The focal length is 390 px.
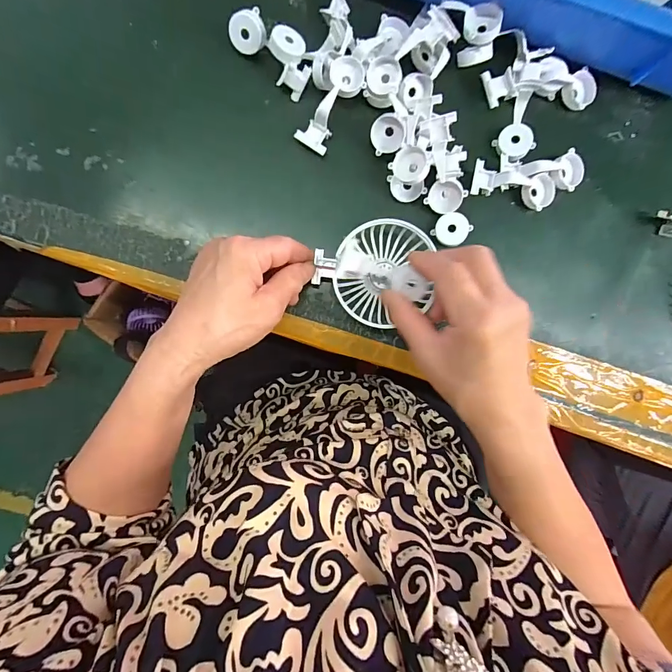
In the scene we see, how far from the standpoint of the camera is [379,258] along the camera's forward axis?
34.7cm

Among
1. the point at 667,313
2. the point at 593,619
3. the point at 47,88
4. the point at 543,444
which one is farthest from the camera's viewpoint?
the point at 667,313

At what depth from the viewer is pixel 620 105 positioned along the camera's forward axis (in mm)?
346

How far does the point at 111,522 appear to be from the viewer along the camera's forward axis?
279 mm

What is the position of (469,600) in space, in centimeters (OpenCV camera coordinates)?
(7.1, 14.1, 20.9)

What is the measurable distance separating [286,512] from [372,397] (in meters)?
0.22

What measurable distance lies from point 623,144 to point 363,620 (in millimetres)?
418

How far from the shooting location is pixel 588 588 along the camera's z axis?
28.4cm

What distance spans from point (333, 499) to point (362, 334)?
6.24 inches

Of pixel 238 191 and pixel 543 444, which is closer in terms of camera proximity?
pixel 543 444

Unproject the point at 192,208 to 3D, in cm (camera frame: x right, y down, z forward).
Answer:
(-12.6, -11.2, 34.5)

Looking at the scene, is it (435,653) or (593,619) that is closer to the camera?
(435,653)

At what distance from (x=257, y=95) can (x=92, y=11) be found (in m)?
0.15

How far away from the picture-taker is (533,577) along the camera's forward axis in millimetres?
233

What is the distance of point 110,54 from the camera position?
33.2cm

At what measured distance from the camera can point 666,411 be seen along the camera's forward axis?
0.37 metres

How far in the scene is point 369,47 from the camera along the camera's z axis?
322 millimetres

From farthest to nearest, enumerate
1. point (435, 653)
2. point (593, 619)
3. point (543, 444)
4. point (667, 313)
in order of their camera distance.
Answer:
point (667, 313)
point (543, 444)
point (593, 619)
point (435, 653)

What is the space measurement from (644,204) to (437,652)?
15.48 inches

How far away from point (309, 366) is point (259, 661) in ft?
1.16

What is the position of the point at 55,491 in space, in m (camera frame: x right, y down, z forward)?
(-0.198, 0.110, 0.277)

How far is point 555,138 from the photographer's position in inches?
13.32

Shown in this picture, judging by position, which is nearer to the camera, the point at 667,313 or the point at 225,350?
the point at 225,350
